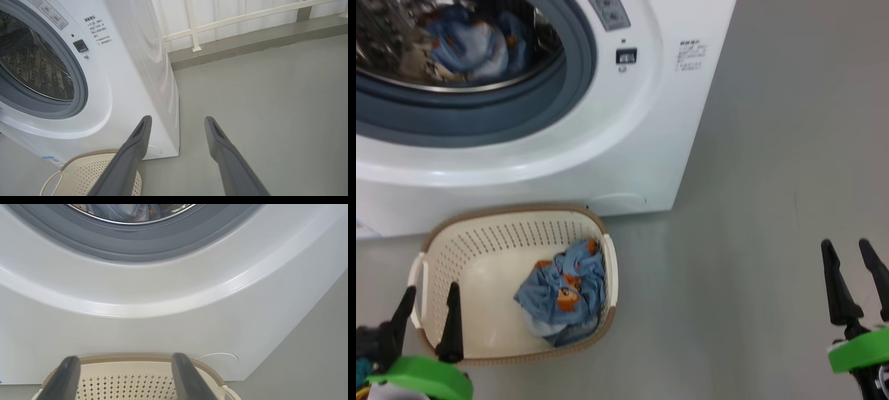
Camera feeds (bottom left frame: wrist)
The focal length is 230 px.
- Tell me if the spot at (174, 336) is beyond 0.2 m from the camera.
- Yep.
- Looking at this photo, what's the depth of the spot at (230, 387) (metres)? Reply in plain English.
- I'd estimate 0.508 m.
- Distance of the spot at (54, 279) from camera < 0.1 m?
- Nope.
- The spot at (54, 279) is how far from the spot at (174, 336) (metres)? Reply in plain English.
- Around 0.193 m, point to point.
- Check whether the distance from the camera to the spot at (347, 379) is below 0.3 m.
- Nope.
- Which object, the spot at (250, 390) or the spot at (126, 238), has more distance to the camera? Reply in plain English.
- The spot at (250, 390) is further.
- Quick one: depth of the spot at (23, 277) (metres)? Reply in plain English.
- Looks like 0.253 m.
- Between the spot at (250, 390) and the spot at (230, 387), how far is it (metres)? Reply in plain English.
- They're about 0.042 m apart.
